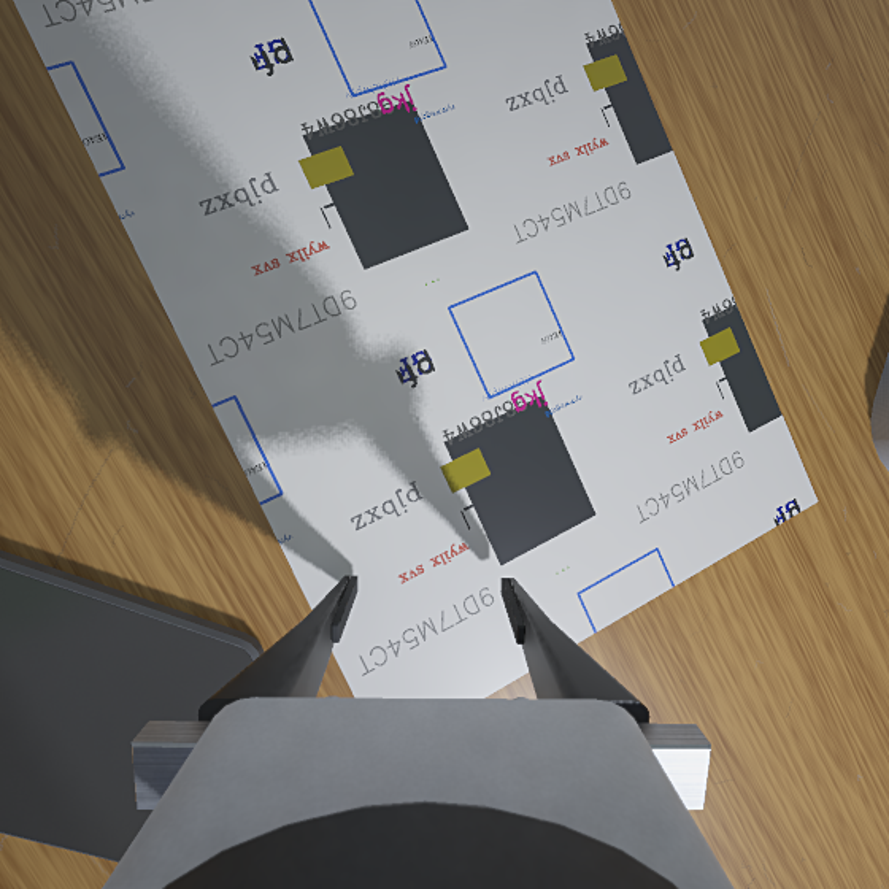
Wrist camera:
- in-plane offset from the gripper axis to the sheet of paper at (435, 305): right 2 mm; up 100 mm
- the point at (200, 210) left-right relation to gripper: left
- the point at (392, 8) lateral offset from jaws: left 13 mm
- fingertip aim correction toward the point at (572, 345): right 57 mm; up 86 mm
